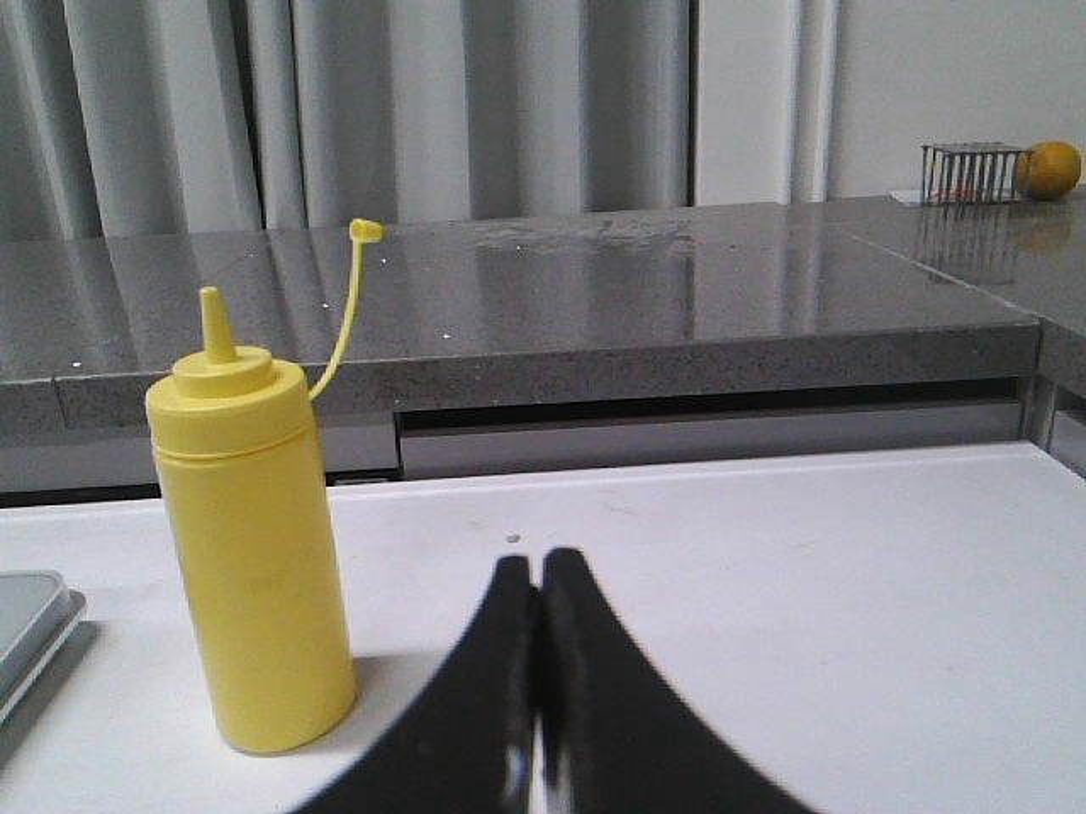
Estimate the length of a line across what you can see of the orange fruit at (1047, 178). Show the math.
Real size ≈ 6.6 cm
Opposite edges: (1047, 143), (1047, 199)
Apparent size = 199 - 143 = 56 px
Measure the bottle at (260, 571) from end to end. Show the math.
Real size ≈ 20.1 cm
Opposite edges: (204, 288), (296, 746)
Apparent size = √((296 - 204)² + (746 - 288)²) = 467 px
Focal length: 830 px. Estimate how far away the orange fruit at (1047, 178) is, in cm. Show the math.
Depth = focal length × real size / apparent size = 830 × 6.6 / 56 = 97.8 cm
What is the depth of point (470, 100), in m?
1.127
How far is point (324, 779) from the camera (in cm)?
35.3
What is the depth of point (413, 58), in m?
1.141
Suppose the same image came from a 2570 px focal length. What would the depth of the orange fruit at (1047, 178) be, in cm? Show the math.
Depth = focal length × real size / apparent size = 2570 × 6.6 / 56 = 302.9 cm
